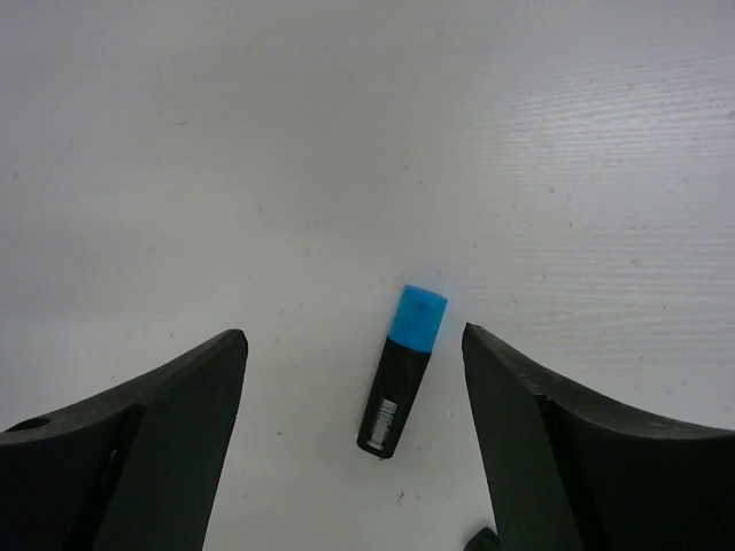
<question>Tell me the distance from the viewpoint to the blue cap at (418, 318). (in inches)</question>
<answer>10.1 inches</answer>
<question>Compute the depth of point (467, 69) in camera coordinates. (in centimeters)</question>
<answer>25.2 centimeters</answer>
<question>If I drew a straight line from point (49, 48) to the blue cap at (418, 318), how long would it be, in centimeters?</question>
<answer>32.4 centimeters</answer>
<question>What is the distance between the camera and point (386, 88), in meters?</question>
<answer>0.265 meters</answer>
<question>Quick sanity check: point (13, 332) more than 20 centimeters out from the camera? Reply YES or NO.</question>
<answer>YES</answer>
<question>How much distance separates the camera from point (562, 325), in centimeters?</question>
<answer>25.2 centimeters</answer>
